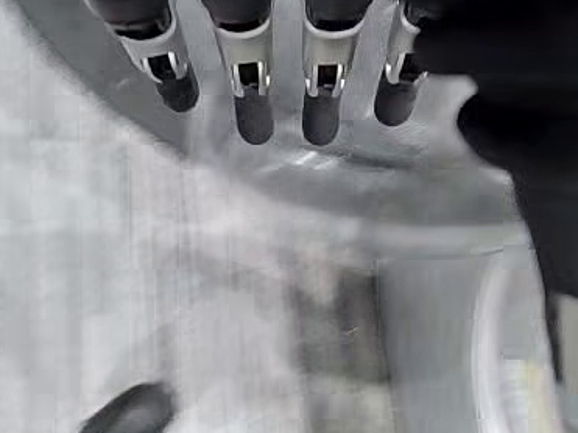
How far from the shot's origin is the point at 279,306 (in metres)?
0.64

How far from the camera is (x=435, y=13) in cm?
6.6

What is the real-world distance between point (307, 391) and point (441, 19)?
61.3cm

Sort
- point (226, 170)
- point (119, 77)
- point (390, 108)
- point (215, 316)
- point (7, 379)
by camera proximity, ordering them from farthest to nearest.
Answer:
point (215, 316) > point (7, 379) > point (226, 170) > point (119, 77) > point (390, 108)

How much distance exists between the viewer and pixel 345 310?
673 millimetres

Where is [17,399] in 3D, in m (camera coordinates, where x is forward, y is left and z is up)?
(0.507, 0.283, -0.191)

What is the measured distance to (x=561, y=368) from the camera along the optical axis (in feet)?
0.26

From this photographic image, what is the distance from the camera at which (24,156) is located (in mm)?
560

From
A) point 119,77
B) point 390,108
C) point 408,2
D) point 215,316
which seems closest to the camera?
point 408,2

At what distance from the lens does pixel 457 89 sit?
0.25 meters

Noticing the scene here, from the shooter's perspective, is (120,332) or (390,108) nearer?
(390,108)

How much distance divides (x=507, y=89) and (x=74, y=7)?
8.86 inches

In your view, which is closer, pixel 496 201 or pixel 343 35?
pixel 343 35

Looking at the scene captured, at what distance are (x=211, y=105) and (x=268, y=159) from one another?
2.77 inches

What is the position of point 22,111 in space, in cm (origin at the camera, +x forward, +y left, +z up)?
(57.0, 31.0, 12.2)

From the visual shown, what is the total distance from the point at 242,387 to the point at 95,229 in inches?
10.19

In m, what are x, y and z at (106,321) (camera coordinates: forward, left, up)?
(0.555, 0.209, -0.120)

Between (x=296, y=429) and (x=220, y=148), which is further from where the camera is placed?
(x=296, y=429)

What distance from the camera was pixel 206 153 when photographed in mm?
291

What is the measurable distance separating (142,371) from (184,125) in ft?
1.26

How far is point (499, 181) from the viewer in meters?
0.31

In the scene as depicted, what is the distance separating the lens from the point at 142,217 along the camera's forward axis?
0.60 metres

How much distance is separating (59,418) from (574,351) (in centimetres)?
56.3
